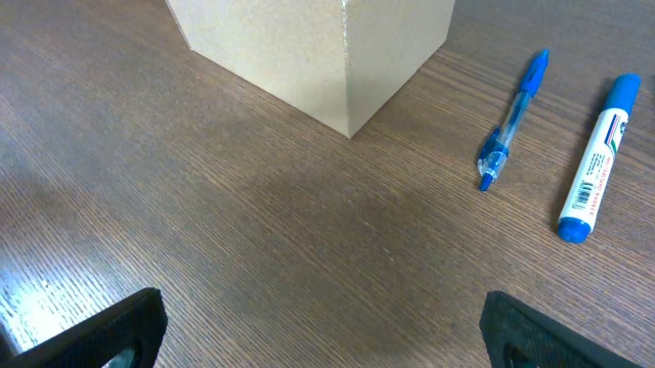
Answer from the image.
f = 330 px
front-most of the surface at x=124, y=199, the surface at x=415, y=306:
The surface at x=415, y=306
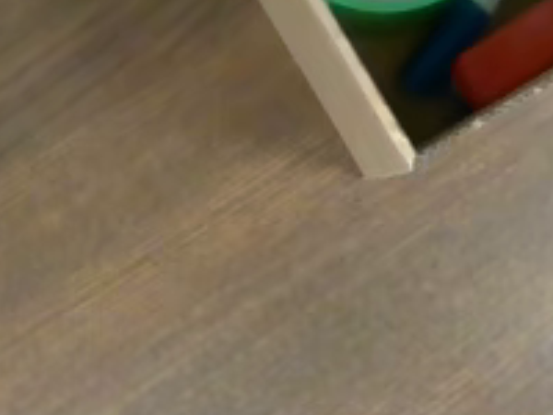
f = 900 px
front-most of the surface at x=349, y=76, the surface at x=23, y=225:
The surface at x=349, y=76
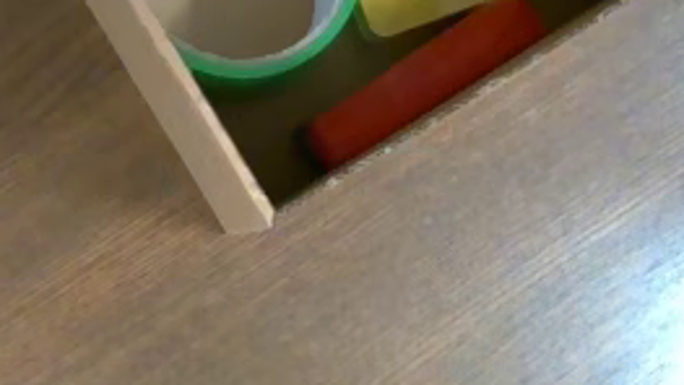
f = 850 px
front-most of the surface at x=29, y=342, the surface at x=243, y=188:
The surface at x=243, y=188
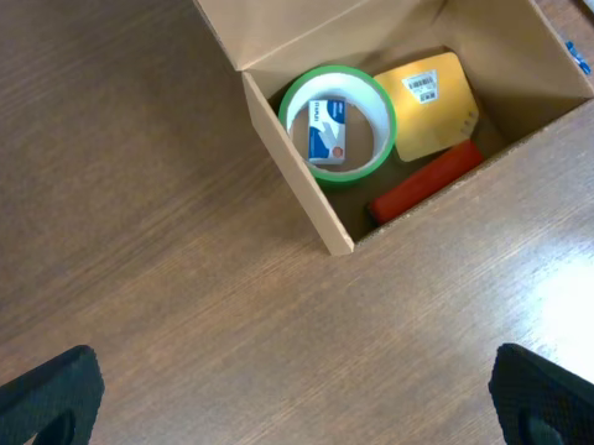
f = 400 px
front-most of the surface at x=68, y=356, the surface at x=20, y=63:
The surface at x=68, y=356
